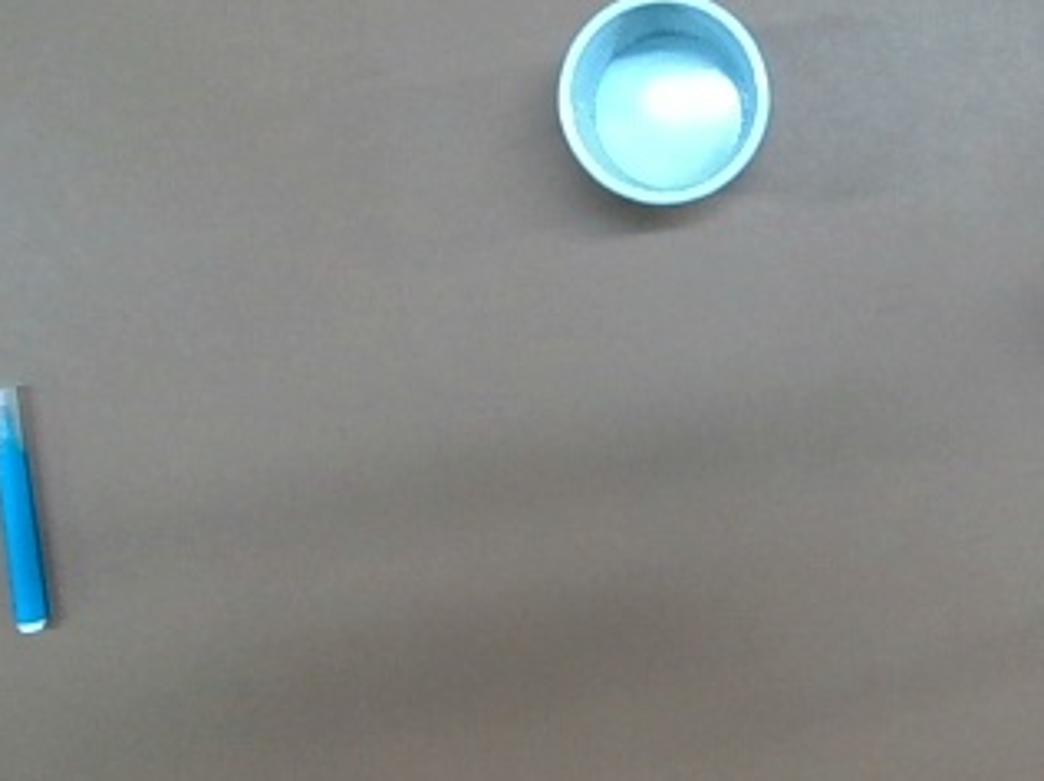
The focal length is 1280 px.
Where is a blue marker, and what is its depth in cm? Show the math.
Pixel: (4, 423)
Edges: (1, 387), (33, 632)
Size in pixels = √((33 − 1)² + (632 − 387)²) = 247 px
Physical size ≈ 13.2 cm
Depth = focal length × physical size ÷ size in pixels = 1280 × 13.2 ÷ 247 = 68.4 cm
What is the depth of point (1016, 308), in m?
0.646
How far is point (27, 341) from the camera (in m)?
0.668
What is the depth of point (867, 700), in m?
0.676
